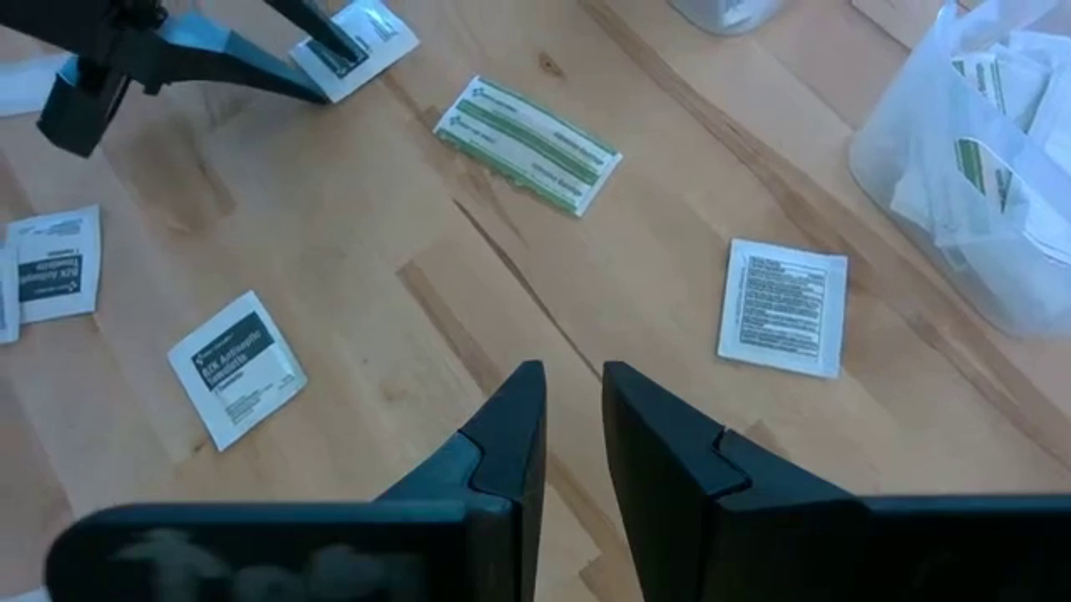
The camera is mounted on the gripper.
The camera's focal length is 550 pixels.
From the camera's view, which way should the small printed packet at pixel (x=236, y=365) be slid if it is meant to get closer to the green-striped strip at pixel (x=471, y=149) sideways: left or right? right
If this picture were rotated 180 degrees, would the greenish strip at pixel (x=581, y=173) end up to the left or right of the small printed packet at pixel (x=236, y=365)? left
